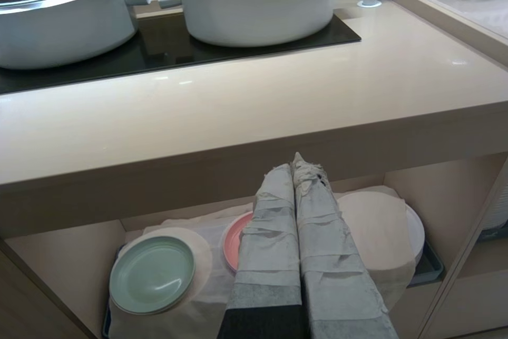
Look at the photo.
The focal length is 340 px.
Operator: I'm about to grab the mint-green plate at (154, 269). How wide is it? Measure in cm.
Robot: 18.6cm
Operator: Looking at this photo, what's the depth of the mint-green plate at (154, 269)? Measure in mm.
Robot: 764mm
